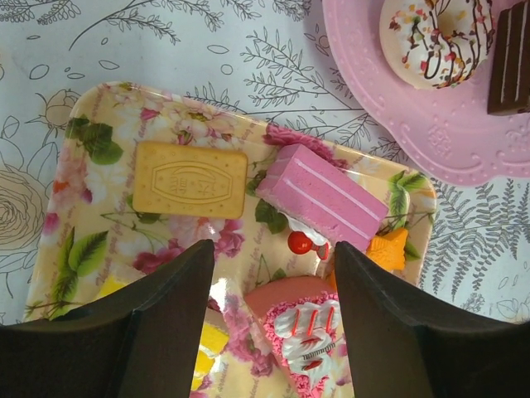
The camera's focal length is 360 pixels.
### On which side, left or right, of the fingers is the tray at (93,224)?
left

